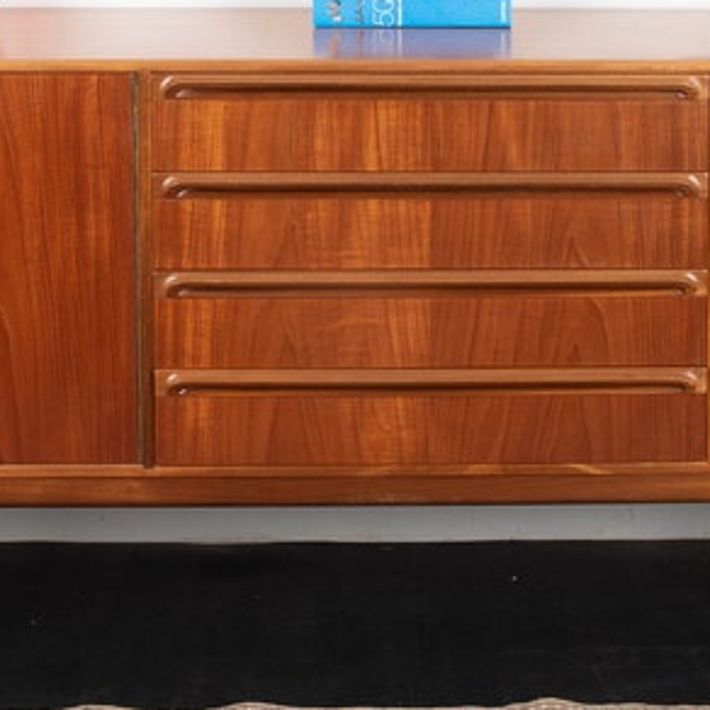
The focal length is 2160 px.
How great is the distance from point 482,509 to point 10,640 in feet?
2.60

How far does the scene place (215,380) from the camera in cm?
285

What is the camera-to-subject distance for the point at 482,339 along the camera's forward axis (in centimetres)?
284

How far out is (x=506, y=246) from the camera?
2.81 m

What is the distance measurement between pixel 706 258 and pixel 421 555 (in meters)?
0.83

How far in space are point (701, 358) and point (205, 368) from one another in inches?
25.8

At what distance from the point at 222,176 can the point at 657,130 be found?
57 centimetres

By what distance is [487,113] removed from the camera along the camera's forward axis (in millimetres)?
2764

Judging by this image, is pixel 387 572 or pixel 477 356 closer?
pixel 477 356

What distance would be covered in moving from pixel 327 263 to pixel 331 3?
0.45 metres

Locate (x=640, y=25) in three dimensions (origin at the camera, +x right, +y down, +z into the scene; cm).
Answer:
(42, -48, 311)

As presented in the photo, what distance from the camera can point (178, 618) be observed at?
318 centimetres

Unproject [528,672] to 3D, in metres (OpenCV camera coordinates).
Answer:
(0.24, 0.44, 2.98)

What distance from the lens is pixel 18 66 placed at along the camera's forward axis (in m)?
2.75

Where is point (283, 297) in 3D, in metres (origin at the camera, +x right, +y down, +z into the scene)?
(-0.09, -0.07, 2.82)

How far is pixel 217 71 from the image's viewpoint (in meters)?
2.75

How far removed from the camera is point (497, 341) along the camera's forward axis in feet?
9.31

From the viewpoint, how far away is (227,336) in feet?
9.29

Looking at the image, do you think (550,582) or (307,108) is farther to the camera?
(550,582)

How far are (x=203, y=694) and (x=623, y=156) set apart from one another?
0.91m
